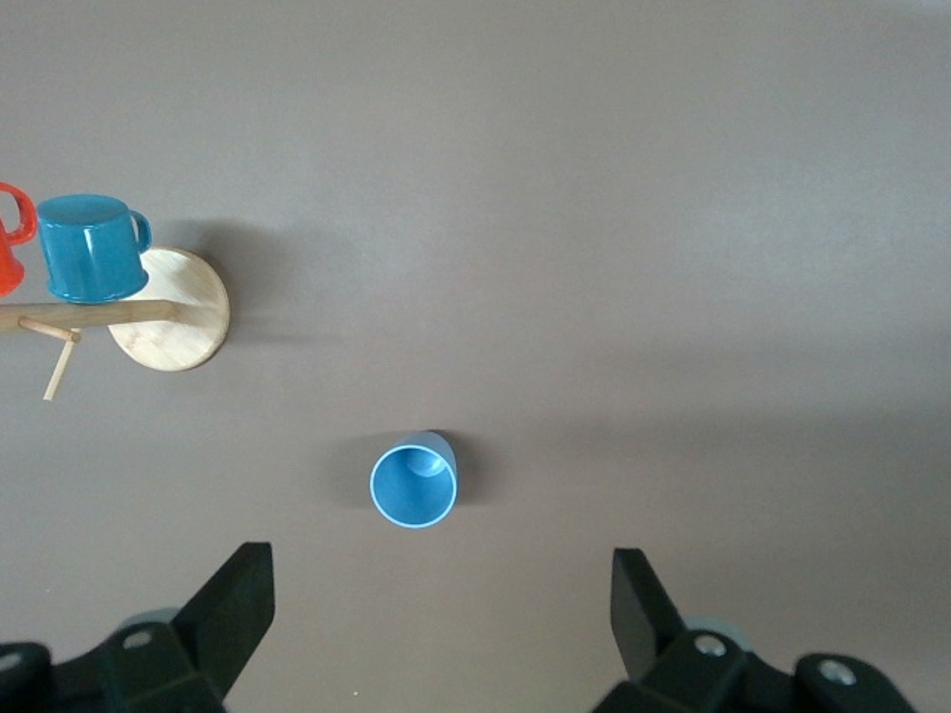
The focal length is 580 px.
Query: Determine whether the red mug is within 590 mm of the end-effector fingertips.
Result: Yes.
